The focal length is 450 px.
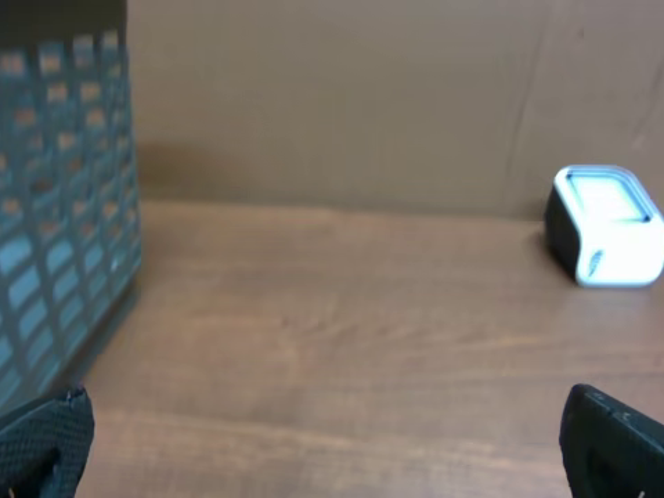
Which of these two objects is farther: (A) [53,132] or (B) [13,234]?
(A) [53,132]

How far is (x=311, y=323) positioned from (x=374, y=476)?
0.161 metres

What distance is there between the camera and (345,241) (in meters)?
0.563

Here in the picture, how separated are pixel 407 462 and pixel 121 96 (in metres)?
0.341

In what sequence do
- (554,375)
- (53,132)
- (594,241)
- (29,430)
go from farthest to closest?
1. (594,241)
2. (554,375)
3. (53,132)
4. (29,430)

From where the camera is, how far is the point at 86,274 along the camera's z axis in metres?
0.319

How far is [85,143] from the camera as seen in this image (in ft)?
0.983

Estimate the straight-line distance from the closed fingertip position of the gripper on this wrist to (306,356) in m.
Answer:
0.294

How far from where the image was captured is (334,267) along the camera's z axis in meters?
0.509

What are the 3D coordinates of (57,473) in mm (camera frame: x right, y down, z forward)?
(-49, 40, 78)

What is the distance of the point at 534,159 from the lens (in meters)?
0.595

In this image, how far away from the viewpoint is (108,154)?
334mm

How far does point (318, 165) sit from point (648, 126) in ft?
1.364

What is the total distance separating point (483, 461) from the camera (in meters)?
0.298

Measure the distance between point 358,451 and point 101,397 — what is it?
0.198 m

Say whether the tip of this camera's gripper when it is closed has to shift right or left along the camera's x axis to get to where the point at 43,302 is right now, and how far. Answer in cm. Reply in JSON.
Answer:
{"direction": "left", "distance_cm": 17.5}

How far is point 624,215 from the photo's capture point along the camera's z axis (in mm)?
479

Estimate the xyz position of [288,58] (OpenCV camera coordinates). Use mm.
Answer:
(-56, -243, 573)

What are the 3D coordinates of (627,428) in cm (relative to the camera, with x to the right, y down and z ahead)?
(4.8, 2.9, 7.4)

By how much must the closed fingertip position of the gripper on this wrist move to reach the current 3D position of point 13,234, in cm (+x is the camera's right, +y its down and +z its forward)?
(-17.0, -4.2, 14.3)

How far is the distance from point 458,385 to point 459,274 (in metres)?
0.171

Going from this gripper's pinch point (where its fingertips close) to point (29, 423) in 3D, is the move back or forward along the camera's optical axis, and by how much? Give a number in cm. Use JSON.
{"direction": "back", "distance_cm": 2.4}

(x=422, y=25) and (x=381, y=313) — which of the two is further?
(x=422, y=25)

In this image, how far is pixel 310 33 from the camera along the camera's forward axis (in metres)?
0.555

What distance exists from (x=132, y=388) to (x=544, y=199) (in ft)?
1.809

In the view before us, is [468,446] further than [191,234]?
No

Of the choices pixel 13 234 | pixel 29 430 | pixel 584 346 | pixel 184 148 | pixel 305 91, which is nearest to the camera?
pixel 29 430
